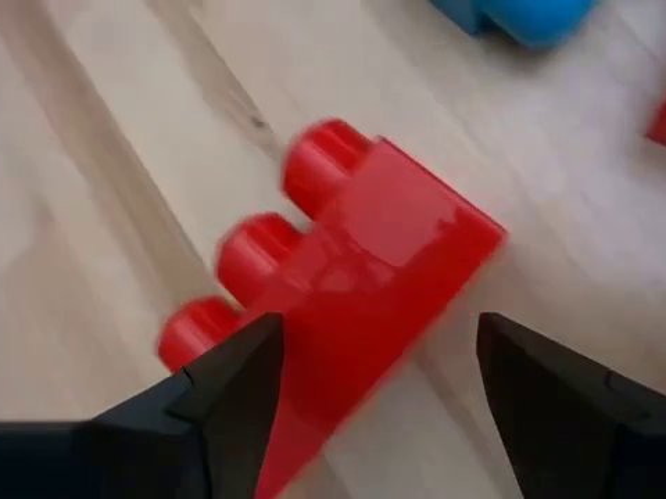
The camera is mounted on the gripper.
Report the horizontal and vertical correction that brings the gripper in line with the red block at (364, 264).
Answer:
left by 4 mm / up by 16 mm
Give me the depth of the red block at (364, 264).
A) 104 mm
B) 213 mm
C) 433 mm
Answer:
A)
